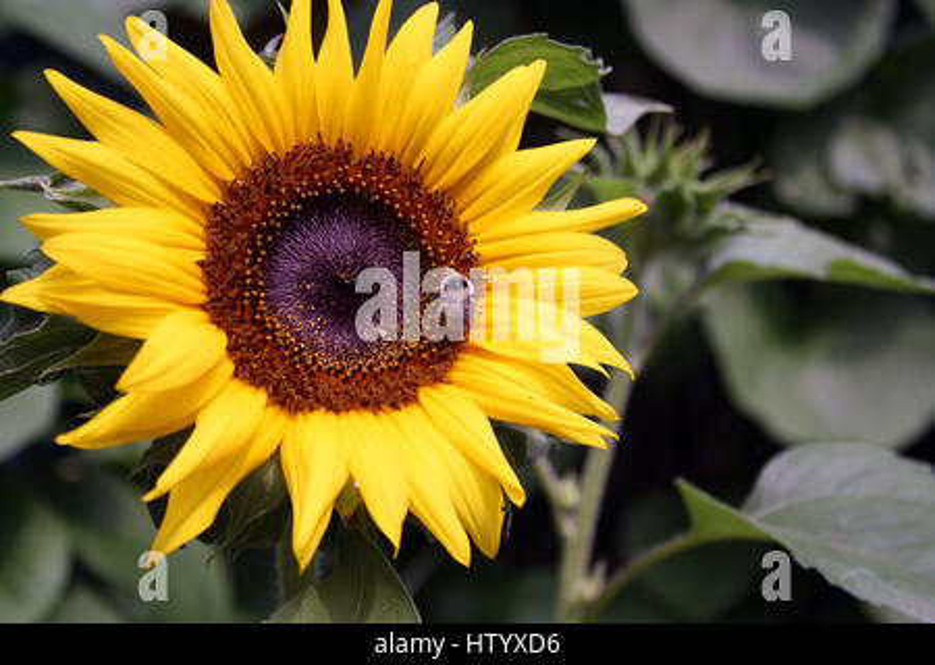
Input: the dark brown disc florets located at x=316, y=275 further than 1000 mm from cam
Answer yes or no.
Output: No.
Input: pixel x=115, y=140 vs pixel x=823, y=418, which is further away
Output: Pixel x=823, y=418.
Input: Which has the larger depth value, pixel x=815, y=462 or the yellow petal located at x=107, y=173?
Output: Pixel x=815, y=462.
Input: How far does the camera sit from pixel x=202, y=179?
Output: Approximately 419 mm.
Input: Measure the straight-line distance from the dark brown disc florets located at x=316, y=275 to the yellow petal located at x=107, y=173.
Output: Approximately 83 mm.
